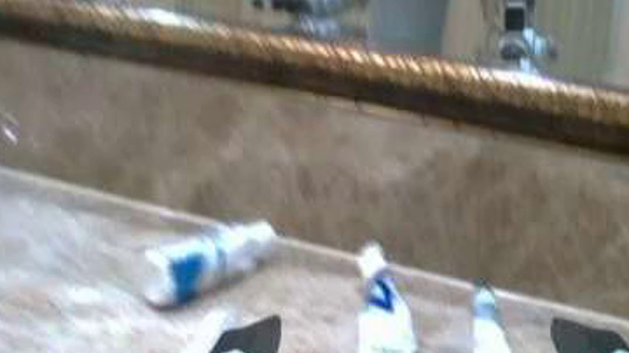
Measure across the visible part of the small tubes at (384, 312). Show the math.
Actual size ≈ 4.8 cm
Edge pixels: (359, 312), (411, 312)
Apparent size = 411 - 359 = 52 px
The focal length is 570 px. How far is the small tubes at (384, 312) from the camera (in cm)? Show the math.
Depth = focal length · actual size / apparent size = 570 · 4.8 / 52 = 52.6 cm
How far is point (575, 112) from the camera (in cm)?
56.6
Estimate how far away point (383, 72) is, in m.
0.600
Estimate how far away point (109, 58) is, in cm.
67.8
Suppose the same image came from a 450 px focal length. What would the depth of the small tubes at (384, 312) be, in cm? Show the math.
Depth = focal length · actual size / apparent size = 450 · 4.8 / 52 = 41.5 cm
